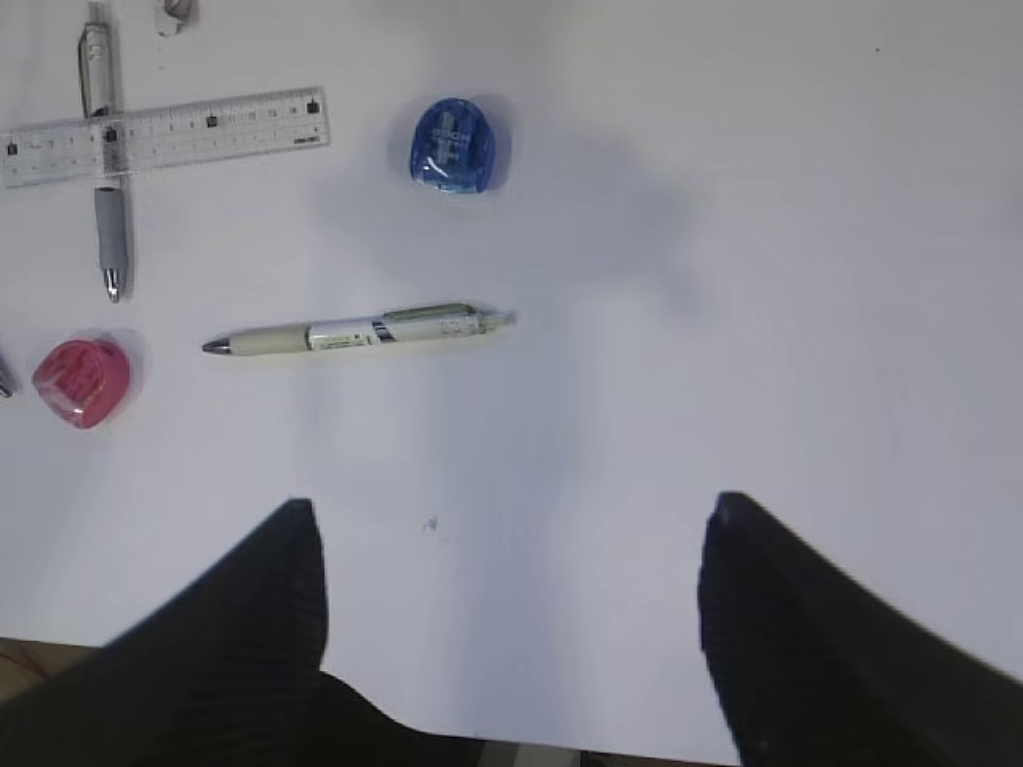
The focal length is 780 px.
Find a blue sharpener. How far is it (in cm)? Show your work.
Position in the image: (451, 144)
Endpoints: (452, 98), (452, 192)
Span in pixels = 192 − 98 = 94 px
True span ≈ 4.2 cm
Distance from the camera = focal length × true span / span in pixels = 780 × 4.2 / 94 = 34.9 cm
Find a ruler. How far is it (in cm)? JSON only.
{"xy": [168, 135], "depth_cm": 39.1}
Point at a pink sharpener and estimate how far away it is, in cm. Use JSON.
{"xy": [80, 379], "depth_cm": 37.8}
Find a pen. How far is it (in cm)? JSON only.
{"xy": [360, 334], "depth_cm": 36.7}
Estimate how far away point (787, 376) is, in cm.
34.9
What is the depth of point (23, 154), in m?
0.402
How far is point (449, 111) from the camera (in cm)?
35.5
